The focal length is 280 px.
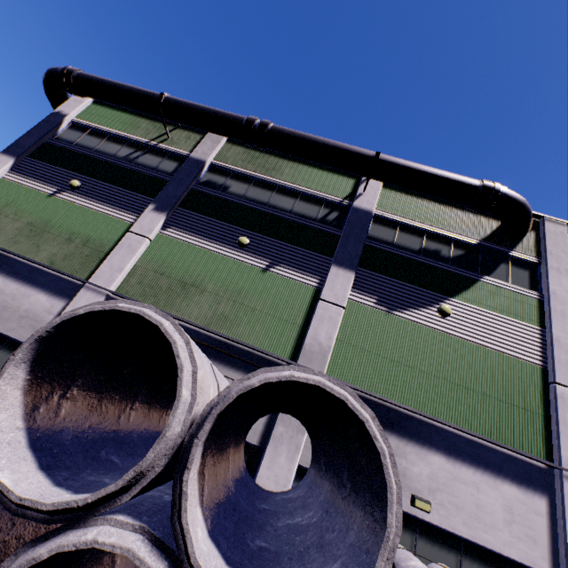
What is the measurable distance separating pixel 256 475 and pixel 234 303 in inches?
207

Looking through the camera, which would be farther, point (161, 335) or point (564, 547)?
point (564, 547)

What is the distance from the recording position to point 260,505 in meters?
5.28

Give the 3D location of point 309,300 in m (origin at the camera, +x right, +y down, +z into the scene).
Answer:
(0.93, 0.60, 10.43)

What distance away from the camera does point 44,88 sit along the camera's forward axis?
1460 cm

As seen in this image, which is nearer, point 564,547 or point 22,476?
point 22,476

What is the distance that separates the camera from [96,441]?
163 inches

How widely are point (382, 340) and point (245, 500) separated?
21.8ft

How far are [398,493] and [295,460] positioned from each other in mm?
6159

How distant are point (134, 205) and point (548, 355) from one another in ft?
54.9

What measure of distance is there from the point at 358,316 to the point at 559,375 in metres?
6.65

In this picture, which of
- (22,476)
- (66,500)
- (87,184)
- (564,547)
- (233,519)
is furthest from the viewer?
(87,184)

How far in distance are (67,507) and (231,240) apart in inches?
389

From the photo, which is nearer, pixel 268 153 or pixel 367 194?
pixel 367 194

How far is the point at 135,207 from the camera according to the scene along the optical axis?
12.2m

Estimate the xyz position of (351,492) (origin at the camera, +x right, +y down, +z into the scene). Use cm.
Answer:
(83, 258, 352)

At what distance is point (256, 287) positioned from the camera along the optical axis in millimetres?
10602

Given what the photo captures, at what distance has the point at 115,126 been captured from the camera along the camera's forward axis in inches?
574

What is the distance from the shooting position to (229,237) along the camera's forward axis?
11609 millimetres

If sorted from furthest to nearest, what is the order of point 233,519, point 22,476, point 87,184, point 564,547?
point 87,184 > point 564,547 > point 233,519 > point 22,476

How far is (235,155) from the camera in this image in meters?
13.9

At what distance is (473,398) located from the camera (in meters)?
9.05

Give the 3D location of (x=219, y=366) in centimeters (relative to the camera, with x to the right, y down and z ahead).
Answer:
(-209, 269, 921)
